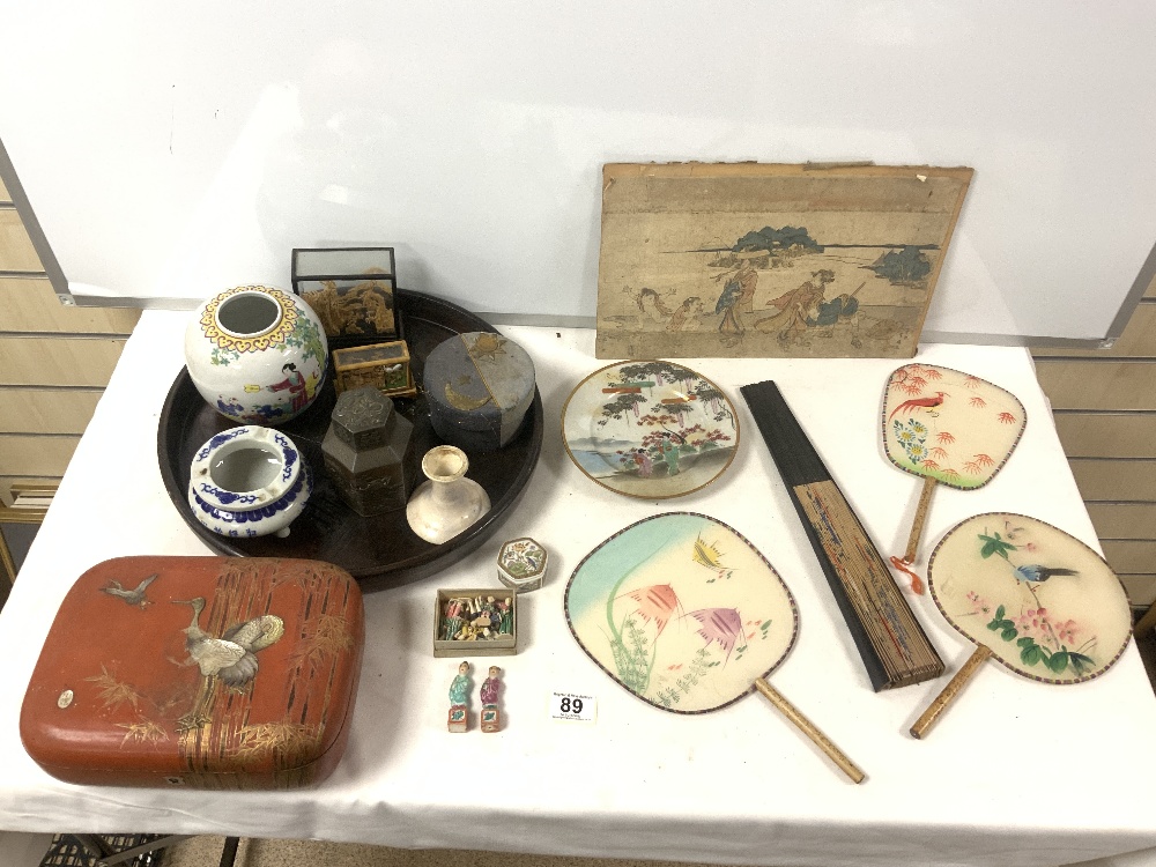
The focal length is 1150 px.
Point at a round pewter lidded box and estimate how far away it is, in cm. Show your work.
Pixel: (479, 390)
Edge pixels: (472, 450), (484, 332)
Apparent size = √((484 - 472)² + (450 - 332)²) = 119 px
Real size ≈ 12.5 cm
Distance = focal length · real size / apparent size = 1150 · 12.5 / 119 = 120.8 cm
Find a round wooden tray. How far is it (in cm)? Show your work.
Pixel: (327, 511)
Edge pixels: (168, 487), (539, 452)
Apparent size = √((539 - 168)² + (487 - 452)²) = 373 px
Real size ≈ 39.4 cm
Distance = focal length · real size / apparent size = 1150 · 39.4 / 373 = 121.5 cm
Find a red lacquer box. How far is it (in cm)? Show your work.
Pixel: (198, 674)
Edge pixels: (24, 699), (362, 646)
Apparent size = √((362 - 24)² + (699 - 646)²) = 342 px
Real size ≈ 30.7 cm
Distance = focal length · real size / apparent size = 1150 · 30.7 / 342 = 103.2 cm
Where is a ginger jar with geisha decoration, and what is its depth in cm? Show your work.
Pixel: (257, 354)
Edge pixels: (193, 315), (318, 393)
Apparent size = √((318 - 193)² + (393 - 315)²) = 147 px
Real size ≈ 15.5 cm
Distance = focal length · real size / apparent size = 1150 · 15.5 / 147 = 121.3 cm
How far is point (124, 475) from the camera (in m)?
1.259
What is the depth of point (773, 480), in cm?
127.2
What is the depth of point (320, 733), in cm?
101.2
